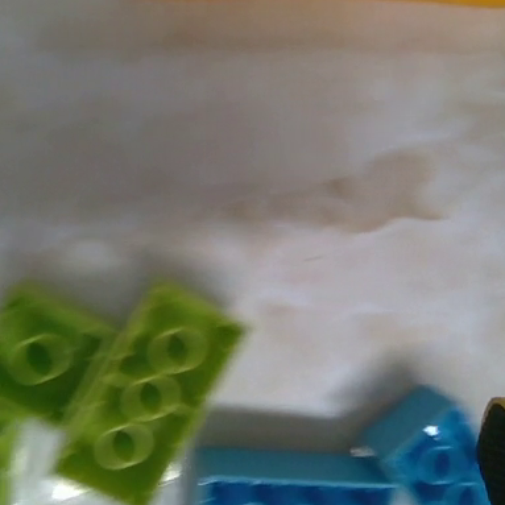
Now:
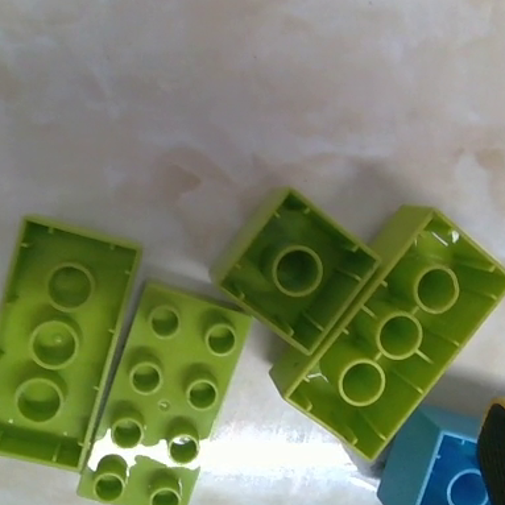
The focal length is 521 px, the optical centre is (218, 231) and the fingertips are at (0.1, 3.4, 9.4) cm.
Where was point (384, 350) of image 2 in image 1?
[142, 412]
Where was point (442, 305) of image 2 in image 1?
[196, 360]
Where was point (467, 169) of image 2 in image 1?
[215, 227]
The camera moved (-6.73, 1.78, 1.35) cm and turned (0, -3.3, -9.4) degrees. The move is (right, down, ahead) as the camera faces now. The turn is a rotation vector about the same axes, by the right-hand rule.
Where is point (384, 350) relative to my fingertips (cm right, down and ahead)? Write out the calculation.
In image 1: (142, 412)
Lens distortion: small
With the camera's turn undone = (142, 412) rotated by (0, 3.3, 9.4) degrees = (144, 398)
Parallax in x = 144 − 384 = -240 px
Pixels from centre = 144 − 218 = -74 px
Depth = (focal length × move right − pixels from centre × move ahead) ÷ parallax = (521 × (-6.73) − (-74) × 1.35) ÷ (-240) = (-3506.33 − (-99.9)) ÷ (-240) = -3406.43 ÷ (-240) = 14.2 cm
Right of the camera = (x − centre x) × depth ÷ focal length = (384 − 218) × 14.2 ÷ 521 = 4.5 cm
Down from the camera = (y − centre y) × depth ÷ focal length = (350 − 231) × 14.2 ÷ 521 = 3.2 cm
Offset = (right, down, depth) − fingertips = (4.5, 3.2, 14.2) − (0.1, 3.4, 9.4) = (4.4, -0.2, 4.8) cm
Between the fingers? no
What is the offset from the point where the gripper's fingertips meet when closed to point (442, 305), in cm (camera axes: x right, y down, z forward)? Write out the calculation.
In image 1: (196, 360)
Lens distortion: small
With the camera's turn undone = (196, 360) rotated by (0, 3.3, 9.4) degrees = (205, 357)
Parallax in x = 205 − 442 = -237 px
Pixels from centre = 205 − 218 = -13 px
Depth = (focal length × move right − pixels from centre × move ahead) ÷ parallax = (521 × (-6.73) − (-13) × 1.35) ÷ (-237) = (-3506.33 − (-17.55)) ÷ (-237) = -3488.78 ÷ (-237) = 14.7 cm
Right of the camera = (x − centre x) × depth ÷ focal length = (442 − 218) × 14.7 ÷ 521 = 6.3 cm
Down from the camera = (y − centre y) × depth ÷ focal length = (305 − 231) × 14.7 ÷ 521 = 2.1 cm
Offset = (right, down, depth) − fingertips = (6.3, 2.1, 14.7) − (0.1, 3.4, 9.4) = (6.2, -1.3, 5.3) cm
Between the fingers? no
